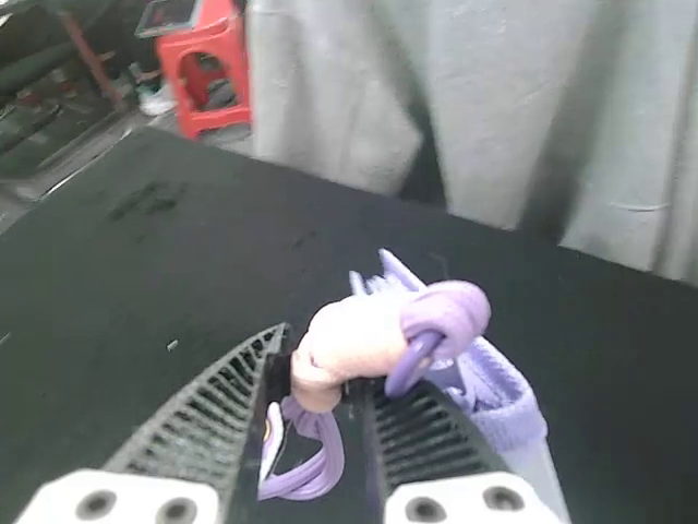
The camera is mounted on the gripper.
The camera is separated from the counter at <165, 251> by 552 mm.
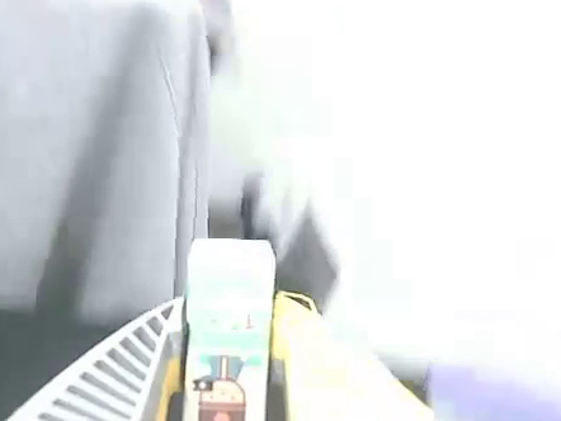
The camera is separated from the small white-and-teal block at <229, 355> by 121 mm.
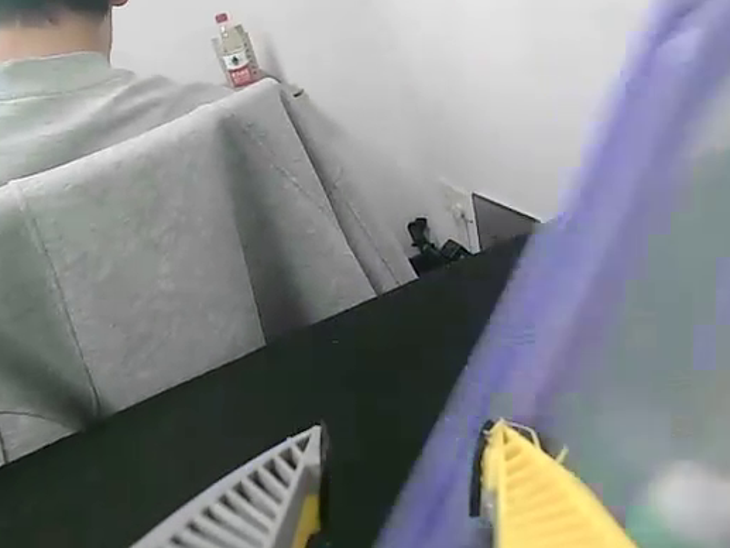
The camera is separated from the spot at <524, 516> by 96 mm.
